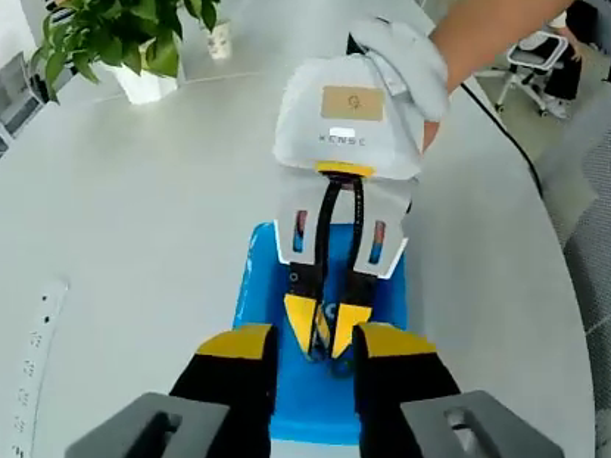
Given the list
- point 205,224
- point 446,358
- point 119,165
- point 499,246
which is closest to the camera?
point 446,358

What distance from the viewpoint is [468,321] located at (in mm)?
238

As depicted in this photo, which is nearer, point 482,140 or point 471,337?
point 471,337

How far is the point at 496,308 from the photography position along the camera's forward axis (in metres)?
0.238

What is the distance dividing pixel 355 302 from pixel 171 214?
25.6 cm

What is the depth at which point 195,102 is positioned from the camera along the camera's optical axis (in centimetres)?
49.3

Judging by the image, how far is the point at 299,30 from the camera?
645 millimetres

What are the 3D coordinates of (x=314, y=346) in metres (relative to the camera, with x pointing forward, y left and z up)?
(0.207, -0.006, -0.083)

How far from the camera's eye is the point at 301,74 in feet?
0.428

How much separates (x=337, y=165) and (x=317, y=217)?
0.221 feet

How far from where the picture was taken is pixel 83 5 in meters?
0.311

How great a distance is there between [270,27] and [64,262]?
72.3cm

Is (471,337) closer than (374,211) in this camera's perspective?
No

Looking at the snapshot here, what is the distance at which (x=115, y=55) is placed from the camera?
0.345 meters

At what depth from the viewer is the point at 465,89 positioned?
1.356 feet

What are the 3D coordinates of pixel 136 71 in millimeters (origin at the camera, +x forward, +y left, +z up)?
(397, 276, 241)

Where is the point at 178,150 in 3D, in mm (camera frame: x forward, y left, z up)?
(417, 186, 109)

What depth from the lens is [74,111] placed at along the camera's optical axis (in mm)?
584

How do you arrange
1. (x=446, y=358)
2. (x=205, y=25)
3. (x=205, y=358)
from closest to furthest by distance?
1. (x=205, y=358)
2. (x=446, y=358)
3. (x=205, y=25)

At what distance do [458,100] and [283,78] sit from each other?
30.3cm

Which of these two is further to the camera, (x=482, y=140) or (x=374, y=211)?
(x=482, y=140)

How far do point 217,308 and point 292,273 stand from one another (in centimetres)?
11.8

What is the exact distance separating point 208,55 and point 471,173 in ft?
2.042
